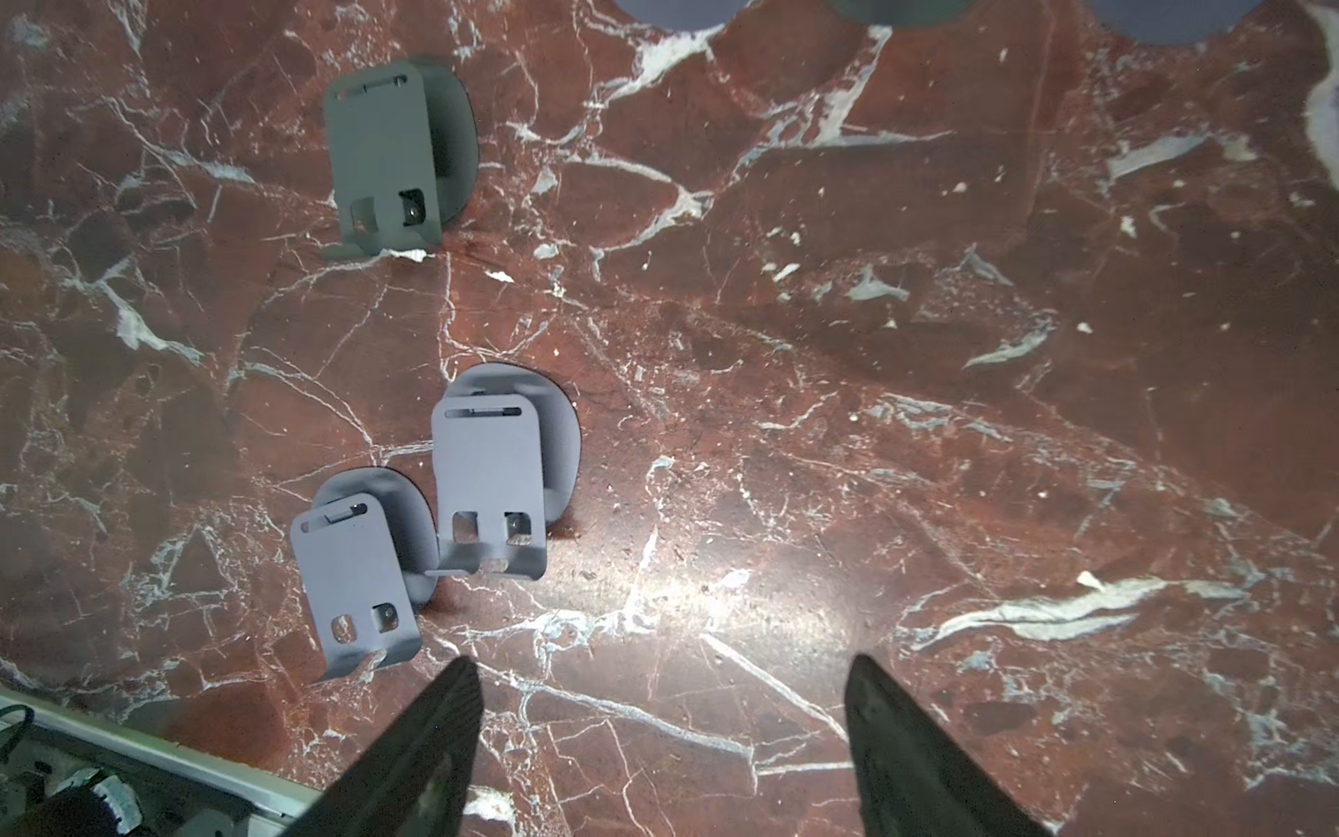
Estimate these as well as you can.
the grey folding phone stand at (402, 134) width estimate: 7.2 cm
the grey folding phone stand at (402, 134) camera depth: 22.7 cm
